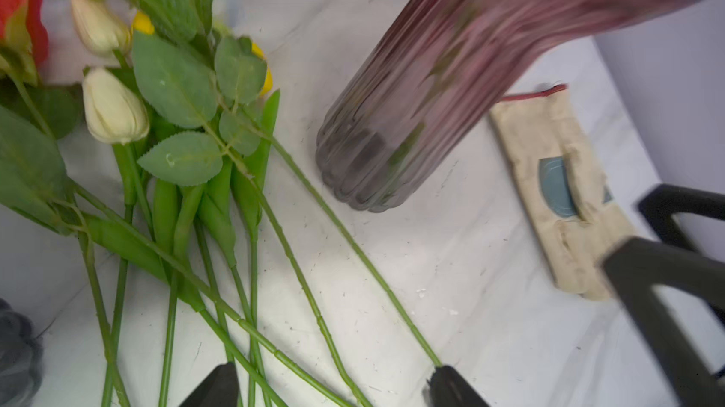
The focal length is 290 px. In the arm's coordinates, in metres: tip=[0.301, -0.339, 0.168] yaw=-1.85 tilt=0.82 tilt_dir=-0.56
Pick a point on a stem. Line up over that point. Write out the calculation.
Stem: at (129, 207)
Spot straight below the gripper: (286, 344)
Offset right in the image ≈ -0.122 m
Offset up in the image ≈ 0.092 m
Image right, in the arm's axes = (cos(yaw), sin(yaw)) = (cos(-1.85), sin(-1.85)) = (-0.276, -0.961)
Image up, in the arm's axes = (-sin(yaw), cos(yaw)) = (0.961, -0.276)
Move = offset right × image right + offset up × image up = -0.122 × (-0.276, -0.961) + 0.092 × (0.961, -0.276) = (0.122, 0.092) m
Target = tip + move = (0.301, -0.339) + (0.122, 0.092) = (0.423, -0.247) m
Length of the move = √(0.122² + 0.092²) = 0.153 m
Lined up already (within 0.02 m)? 0.153 ≥ 0.02, so no
